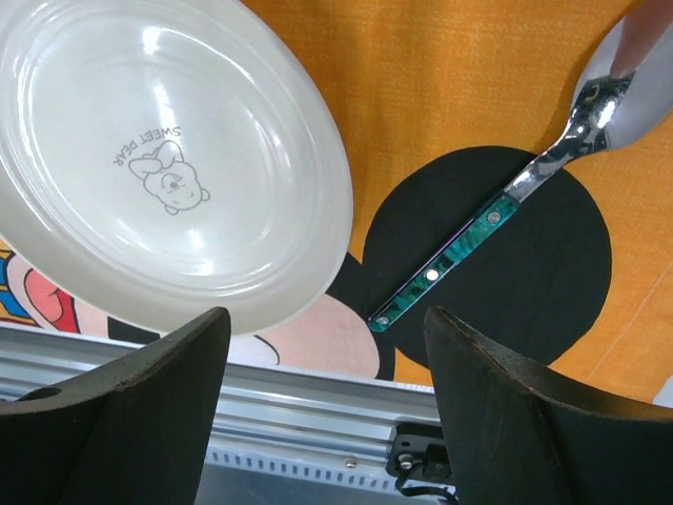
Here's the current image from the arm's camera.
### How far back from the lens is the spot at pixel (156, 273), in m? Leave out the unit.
0.25

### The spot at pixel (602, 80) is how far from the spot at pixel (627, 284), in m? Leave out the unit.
0.11

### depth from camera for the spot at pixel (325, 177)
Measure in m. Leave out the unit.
0.19

